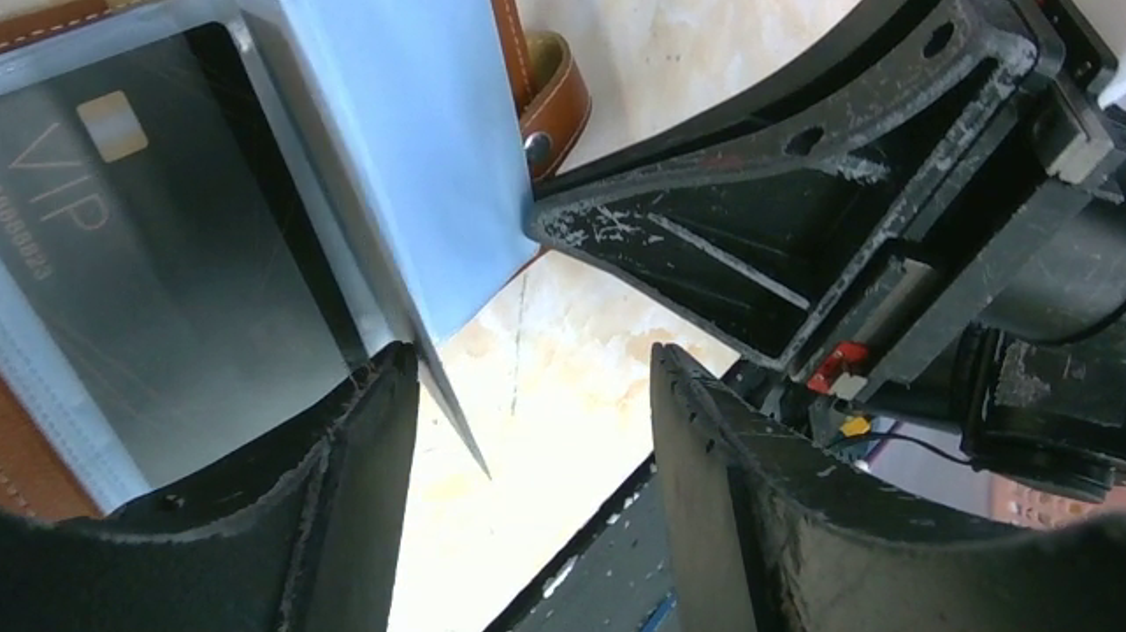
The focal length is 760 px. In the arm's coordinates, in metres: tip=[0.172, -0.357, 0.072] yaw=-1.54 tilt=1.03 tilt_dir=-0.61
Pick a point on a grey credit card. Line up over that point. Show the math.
Grey credit card: pixel (127, 246)
Where the gripper would land: (386, 326)
Offset right in the image ≈ -0.057 m
Offset up in the image ≈ 0.023 m
Image right, in the arm's axes = (cos(yaw), sin(yaw)) = (cos(-1.54), sin(-1.54)) = (0.031, -1.000)
Image up, in the arm's axes = (-sin(yaw), cos(yaw)) = (1.000, 0.031)
Move = offset right × image right + offset up × image up = -0.057 × (0.031, -1.000) + 0.023 × (1.000, 0.031) = (0.021, 0.058) m
Target = tip + move = (0.172, -0.357) + (0.021, 0.058) = (0.193, -0.299) m
Length of the move = √(0.021² + 0.058²) = 0.062 m
Already lined up (within 0.02 m)? 0.062 ≥ 0.02, so no
